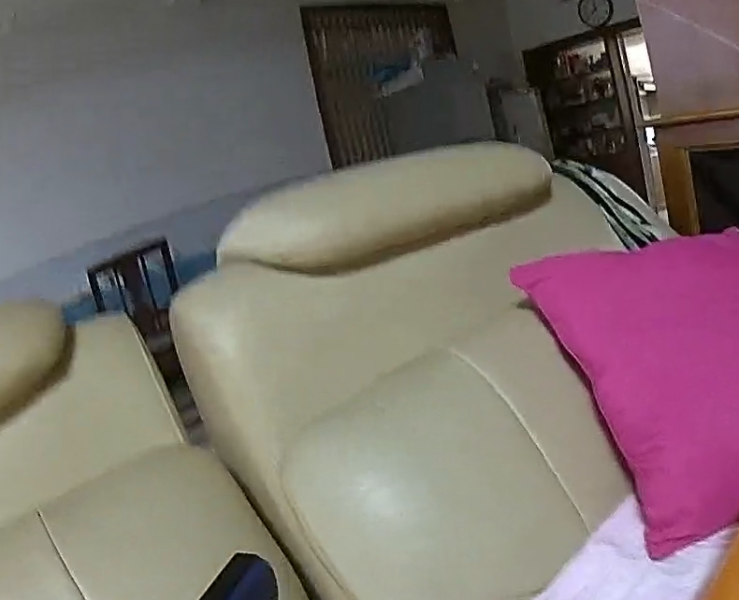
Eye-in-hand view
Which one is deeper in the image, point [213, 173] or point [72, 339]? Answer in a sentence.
Of point [72, 339] and point [213, 173], the one farther from the camera is point [213, 173].
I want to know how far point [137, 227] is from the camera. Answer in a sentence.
From where the picture was taken, point [137, 227] is about 381 centimetres away.
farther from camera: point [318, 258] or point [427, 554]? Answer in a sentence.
Between point [427, 554] and point [318, 258], the one that lies farther from the camera is point [318, 258].
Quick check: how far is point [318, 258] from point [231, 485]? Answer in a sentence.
Point [318, 258] and point [231, 485] sit about 29 centimetres from each other.
